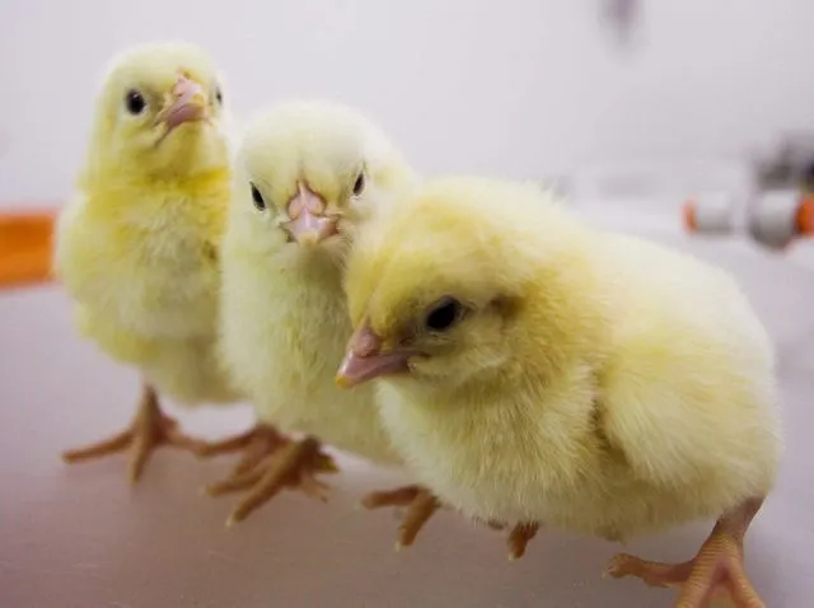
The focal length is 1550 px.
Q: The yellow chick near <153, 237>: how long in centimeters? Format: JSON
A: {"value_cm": 9.5}
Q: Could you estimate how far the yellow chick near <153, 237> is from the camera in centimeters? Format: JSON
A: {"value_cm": 33.3}
